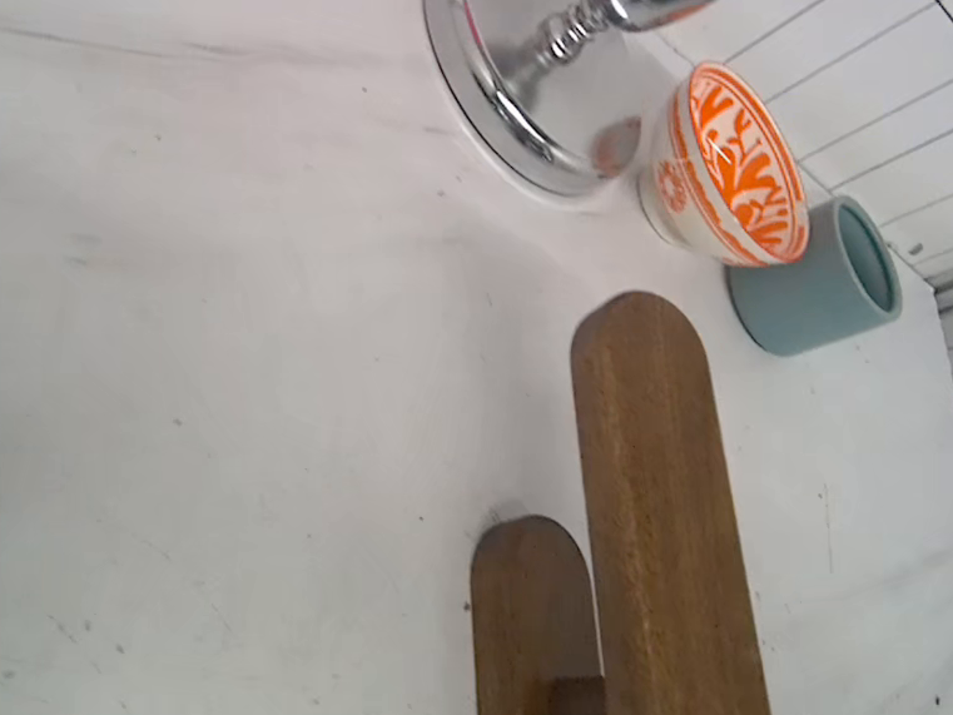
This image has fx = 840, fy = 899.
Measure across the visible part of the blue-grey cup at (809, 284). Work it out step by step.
True span: about 10.2 cm
Opposite edges: (739, 320), (886, 247)
Span in pixels = sqrt((886 - 739)^2 + (320 - 247)^2) = 164 px
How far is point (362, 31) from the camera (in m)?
0.381
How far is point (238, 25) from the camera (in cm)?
33.3
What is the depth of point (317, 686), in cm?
26.3
